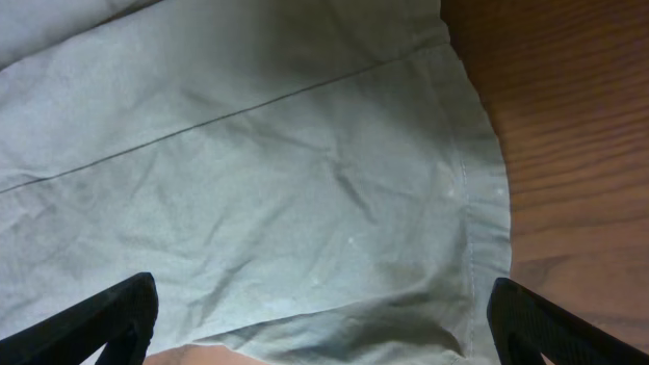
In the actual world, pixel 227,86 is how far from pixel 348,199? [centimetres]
9.1

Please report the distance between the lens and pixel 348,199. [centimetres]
19.0

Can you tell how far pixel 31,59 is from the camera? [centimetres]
19.4

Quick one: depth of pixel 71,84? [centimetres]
19.5

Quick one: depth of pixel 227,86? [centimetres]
18.4

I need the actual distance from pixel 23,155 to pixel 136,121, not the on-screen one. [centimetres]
8.5

